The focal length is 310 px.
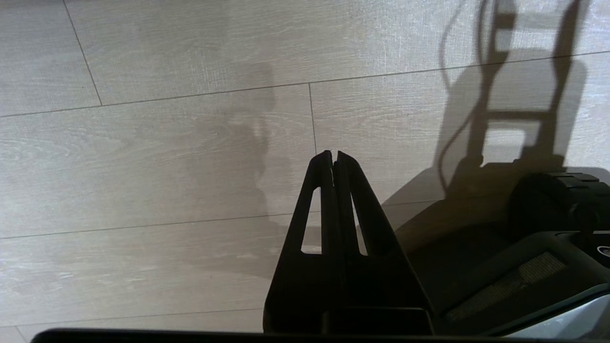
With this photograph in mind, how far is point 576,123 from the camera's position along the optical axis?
1.407ft

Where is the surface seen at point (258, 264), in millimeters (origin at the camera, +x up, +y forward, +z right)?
(-155, 534, -83)

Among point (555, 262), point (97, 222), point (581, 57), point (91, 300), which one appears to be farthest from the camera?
point (91, 300)

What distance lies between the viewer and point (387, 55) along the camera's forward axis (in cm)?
39.6

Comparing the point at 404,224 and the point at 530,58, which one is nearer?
the point at 530,58

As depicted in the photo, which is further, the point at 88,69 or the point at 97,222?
the point at 97,222

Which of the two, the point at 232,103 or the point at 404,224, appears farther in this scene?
the point at 404,224

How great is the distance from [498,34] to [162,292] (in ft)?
2.167

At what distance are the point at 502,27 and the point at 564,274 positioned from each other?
0.965ft

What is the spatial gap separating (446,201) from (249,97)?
1.102 ft

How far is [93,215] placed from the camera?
1.638 feet

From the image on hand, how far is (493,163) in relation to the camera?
1.494ft

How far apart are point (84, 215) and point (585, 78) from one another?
760 mm

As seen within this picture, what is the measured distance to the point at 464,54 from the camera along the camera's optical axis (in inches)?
15.52

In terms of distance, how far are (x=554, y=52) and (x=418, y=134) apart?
0.192 meters

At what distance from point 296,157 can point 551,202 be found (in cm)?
33.6

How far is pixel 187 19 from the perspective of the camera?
380 mm

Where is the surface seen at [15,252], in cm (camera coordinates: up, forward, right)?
(-13.5, 53.2, -50.5)

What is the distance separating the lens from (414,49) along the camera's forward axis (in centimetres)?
39.3

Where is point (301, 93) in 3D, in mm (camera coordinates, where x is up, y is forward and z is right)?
(109, 416, -6)

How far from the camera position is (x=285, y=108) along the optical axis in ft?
1.393

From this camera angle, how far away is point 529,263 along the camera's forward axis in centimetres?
28.9

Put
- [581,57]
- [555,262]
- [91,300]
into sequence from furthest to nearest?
[91,300] → [581,57] → [555,262]
